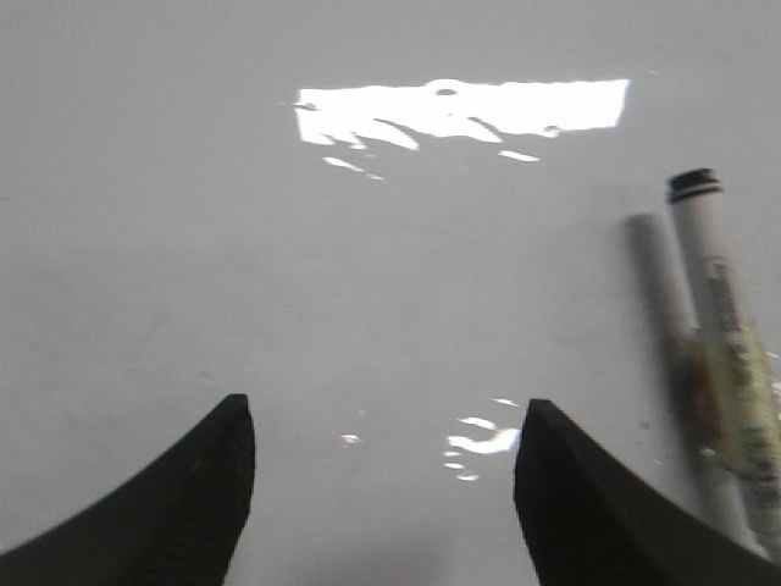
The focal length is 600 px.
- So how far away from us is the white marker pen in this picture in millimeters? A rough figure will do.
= 176
